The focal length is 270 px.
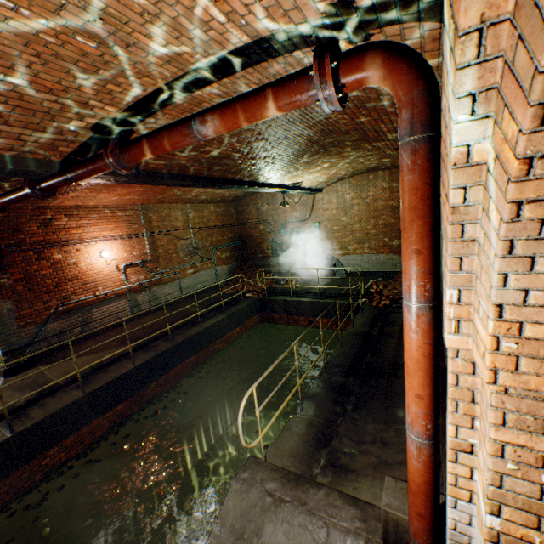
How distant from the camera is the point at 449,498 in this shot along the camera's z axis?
1.87 meters

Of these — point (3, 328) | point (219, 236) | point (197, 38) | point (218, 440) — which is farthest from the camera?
point (219, 236)

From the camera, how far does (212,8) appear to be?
1751 mm

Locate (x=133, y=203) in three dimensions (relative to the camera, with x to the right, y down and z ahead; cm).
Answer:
(-485, -239, 950)

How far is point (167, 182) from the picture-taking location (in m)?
5.16

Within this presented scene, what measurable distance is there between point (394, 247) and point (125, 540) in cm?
1253

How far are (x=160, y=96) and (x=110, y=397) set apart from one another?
6768mm

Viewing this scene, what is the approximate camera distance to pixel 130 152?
2752 millimetres

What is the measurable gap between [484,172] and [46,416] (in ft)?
25.5

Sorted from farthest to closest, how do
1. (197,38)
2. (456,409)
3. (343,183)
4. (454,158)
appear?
(343,183), (197,38), (456,409), (454,158)

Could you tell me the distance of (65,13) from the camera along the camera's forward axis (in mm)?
1692

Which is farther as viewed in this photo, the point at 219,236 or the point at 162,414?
the point at 219,236

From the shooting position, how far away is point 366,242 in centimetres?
1164

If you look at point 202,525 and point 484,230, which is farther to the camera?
point 202,525

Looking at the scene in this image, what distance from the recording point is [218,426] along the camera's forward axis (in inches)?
397

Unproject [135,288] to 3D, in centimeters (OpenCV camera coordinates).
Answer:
(-485, 59, 966)

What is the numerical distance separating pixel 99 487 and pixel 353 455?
6455 mm

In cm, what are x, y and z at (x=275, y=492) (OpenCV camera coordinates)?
(4, 256, 316)

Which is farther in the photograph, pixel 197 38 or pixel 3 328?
pixel 3 328

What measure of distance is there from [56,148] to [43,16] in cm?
195

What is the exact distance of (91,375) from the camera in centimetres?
700

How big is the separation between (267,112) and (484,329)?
1920 millimetres

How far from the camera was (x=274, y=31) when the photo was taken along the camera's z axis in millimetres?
1978
